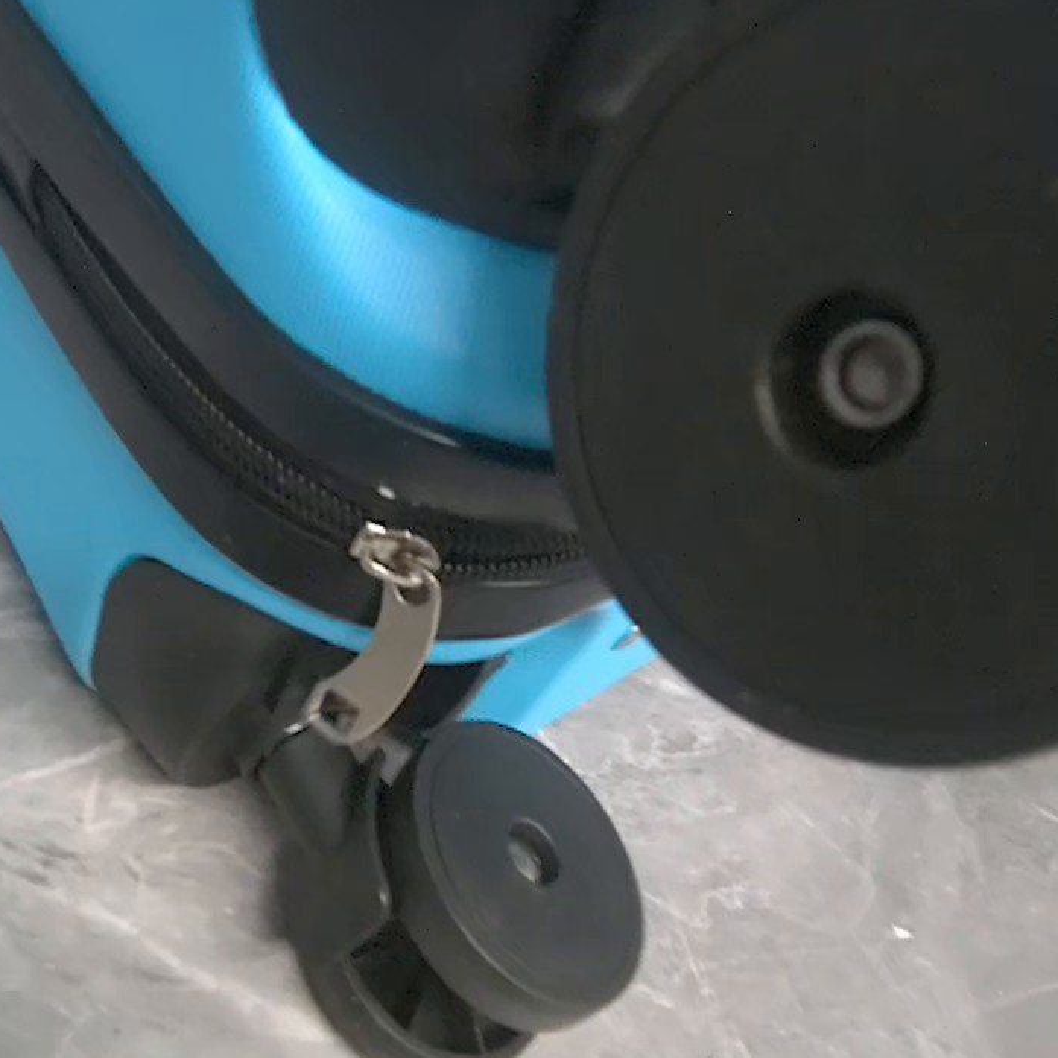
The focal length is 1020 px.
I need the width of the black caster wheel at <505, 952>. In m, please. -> 0.067
